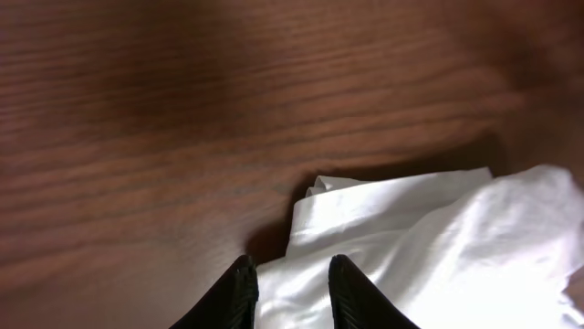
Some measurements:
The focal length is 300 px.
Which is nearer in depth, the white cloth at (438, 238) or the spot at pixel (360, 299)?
the spot at pixel (360, 299)

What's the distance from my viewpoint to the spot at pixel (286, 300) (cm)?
around 18.3 centimeters

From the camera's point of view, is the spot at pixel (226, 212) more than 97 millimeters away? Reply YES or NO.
YES

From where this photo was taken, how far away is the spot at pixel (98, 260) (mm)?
around 173 millimeters

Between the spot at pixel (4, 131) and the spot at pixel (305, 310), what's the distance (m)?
around 0.201 meters

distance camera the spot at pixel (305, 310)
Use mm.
around 184 millimeters

